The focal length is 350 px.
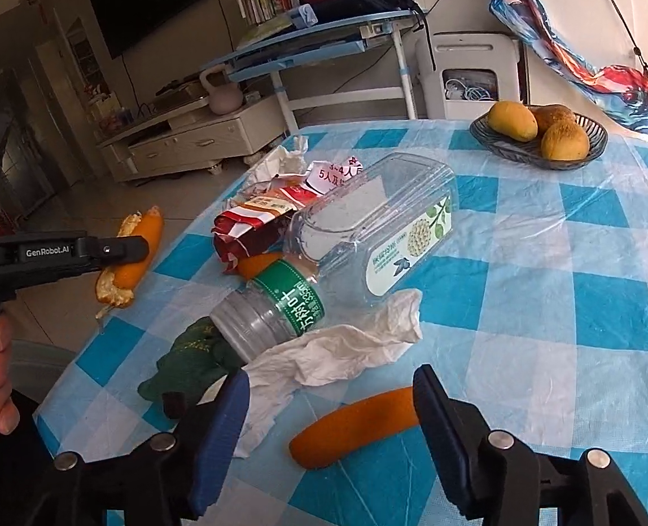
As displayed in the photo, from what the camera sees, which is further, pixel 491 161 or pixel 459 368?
pixel 491 161

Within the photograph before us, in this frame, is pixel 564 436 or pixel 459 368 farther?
pixel 459 368

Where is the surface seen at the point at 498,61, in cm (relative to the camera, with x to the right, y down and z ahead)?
(57.5, -69.1, 91.6)

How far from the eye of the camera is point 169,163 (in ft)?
6.216

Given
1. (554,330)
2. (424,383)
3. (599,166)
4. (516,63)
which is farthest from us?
(516,63)

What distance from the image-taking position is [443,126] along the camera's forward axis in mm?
381

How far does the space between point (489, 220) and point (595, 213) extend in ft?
0.298

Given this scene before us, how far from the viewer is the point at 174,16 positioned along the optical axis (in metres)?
1.559

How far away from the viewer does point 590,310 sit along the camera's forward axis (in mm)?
149

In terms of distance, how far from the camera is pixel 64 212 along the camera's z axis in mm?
2720

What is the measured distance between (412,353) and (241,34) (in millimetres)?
1909

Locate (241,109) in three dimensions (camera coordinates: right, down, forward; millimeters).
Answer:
(-378, -712, 1459)

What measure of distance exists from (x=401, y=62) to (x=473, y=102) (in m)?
0.302

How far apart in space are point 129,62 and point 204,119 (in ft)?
3.924

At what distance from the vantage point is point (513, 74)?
0.918 metres

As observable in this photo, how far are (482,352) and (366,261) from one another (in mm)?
74

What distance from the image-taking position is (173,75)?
6.223 ft

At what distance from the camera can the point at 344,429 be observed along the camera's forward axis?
12.8 centimetres

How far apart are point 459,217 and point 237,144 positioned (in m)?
1.481

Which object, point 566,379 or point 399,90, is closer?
point 566,379

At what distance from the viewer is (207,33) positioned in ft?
5.188

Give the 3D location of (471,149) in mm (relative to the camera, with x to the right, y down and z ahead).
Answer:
(150, -119, 320)

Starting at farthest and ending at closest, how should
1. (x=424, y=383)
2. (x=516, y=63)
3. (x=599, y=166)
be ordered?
1. (x=516, y=63)
2. (x=599, y=166)
3. (x=424, y=383)
